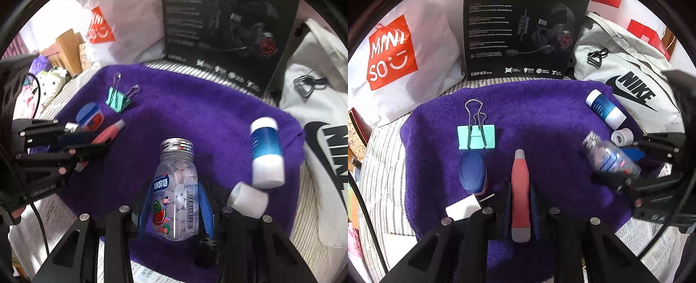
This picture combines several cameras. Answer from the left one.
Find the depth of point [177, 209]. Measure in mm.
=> Looks like 80 mm.
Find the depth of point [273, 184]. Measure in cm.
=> Depth: 10.1 cm.
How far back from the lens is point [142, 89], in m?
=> Somewhere near 0.202 m.
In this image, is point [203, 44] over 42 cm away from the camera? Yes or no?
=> no
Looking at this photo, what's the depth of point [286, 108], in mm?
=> Looks like 159 mm.
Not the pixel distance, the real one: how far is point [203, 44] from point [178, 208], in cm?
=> Looks like 23.9 cm.
